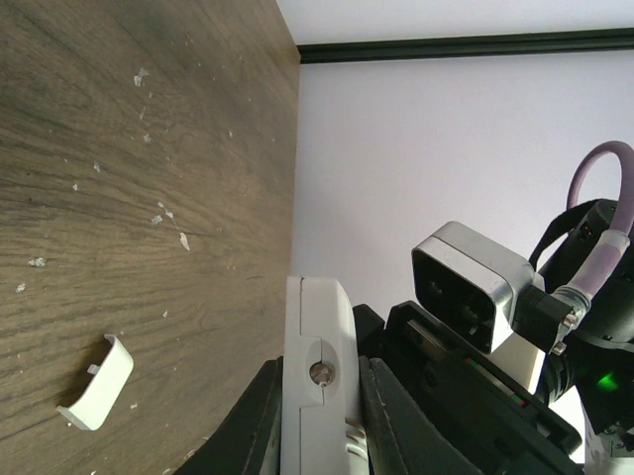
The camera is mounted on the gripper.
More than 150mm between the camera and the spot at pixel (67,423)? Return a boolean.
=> True
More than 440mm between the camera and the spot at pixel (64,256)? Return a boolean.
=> False
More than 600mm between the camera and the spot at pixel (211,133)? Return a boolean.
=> False
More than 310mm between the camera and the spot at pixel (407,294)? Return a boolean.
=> True
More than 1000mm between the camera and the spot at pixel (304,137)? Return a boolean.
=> False
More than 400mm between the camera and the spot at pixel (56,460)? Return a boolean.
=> False
